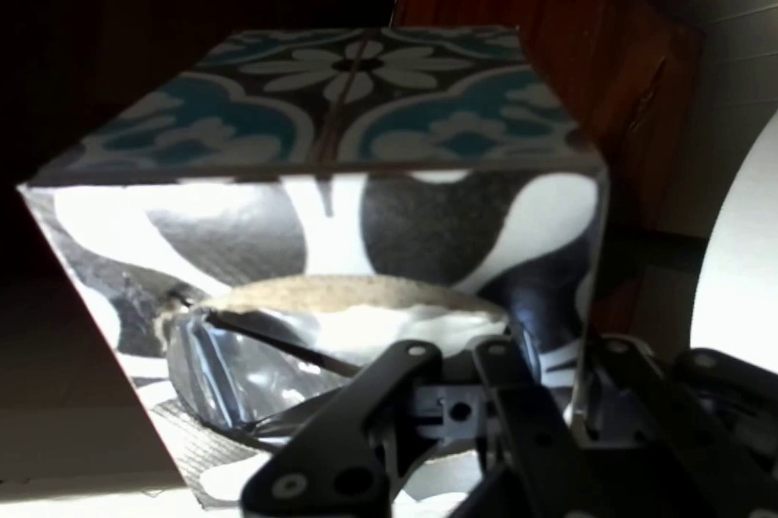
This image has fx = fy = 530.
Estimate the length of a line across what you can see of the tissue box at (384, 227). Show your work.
Real size ≈ 12.4 cm
Edge pixels: (126, 376), (573, 120)
Size in the image = √((573 − 126)² + (376 − 120)²) = 515 px
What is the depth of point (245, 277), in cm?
11.5
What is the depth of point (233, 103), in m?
0.139
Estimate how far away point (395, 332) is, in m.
0.125
